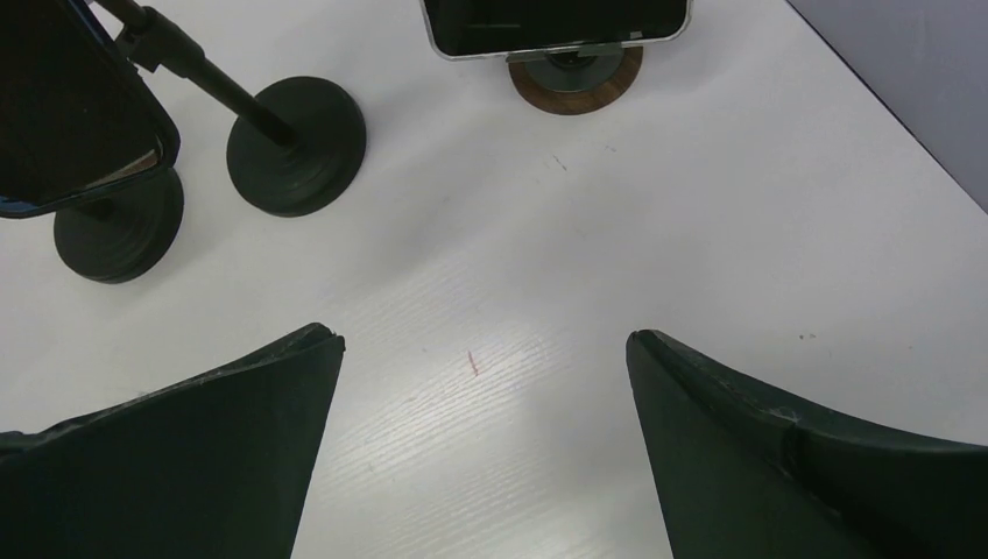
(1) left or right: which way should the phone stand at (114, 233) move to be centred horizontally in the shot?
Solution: right
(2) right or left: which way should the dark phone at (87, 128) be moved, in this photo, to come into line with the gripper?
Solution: right
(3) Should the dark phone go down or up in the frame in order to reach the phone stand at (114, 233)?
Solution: down
